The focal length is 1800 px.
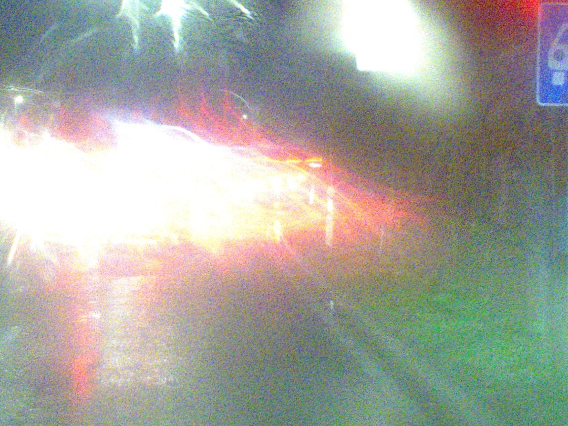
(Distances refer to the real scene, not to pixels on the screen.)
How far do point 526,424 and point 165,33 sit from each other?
61372 millimetres

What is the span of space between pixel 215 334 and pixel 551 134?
6.85 m

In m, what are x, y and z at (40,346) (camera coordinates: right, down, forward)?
(-2.06, 1.12, 15.15)

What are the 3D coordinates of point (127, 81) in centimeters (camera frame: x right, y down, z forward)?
(-617, -519, 7107)

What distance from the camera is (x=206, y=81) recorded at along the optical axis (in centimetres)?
7116

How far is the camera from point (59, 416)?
10986 mm

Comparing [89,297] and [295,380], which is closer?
[295,380]

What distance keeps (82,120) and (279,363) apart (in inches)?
2251

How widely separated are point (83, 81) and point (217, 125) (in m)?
5.62

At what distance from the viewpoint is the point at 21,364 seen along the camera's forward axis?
13.9 m

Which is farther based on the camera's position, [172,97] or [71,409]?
[172,97]

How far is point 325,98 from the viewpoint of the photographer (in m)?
25.3

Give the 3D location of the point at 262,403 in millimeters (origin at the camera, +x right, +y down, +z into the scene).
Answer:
(-136, 1230, 11702)

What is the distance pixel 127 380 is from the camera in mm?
12933

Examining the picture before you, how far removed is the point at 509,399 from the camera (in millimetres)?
11064

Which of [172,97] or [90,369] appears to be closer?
[90,369]

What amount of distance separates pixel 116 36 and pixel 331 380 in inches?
2312

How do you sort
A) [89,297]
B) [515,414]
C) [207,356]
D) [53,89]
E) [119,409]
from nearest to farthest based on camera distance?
1. [515,414]
2. [119,409]
3. [207,356]
4. [89,297]
5. [53,89]

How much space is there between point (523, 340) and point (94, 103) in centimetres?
5821

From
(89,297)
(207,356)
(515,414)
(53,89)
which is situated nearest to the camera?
(515,414)

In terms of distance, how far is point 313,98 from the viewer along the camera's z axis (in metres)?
25.3

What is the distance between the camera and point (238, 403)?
1178 centimetres

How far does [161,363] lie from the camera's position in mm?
13978
